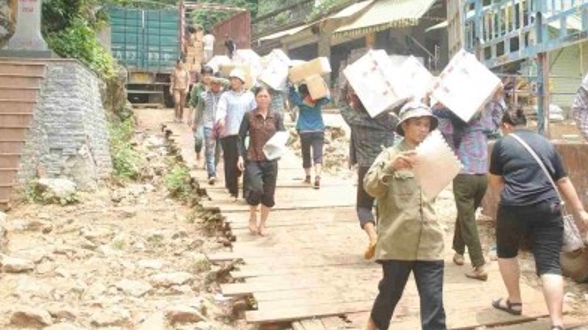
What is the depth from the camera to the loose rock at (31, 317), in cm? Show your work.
Edges: (10, 316), (52, 318)
Actual size across the view ≈ 29.8 cm
Size in the image = √((52 − 10)² + (318 − 316)²) = 42 px
Focal length ≈ 620 px
Distance = focal length × actual size ÷ size in the image = 620 × 29.8 ÷ 42 = 439.9 cm
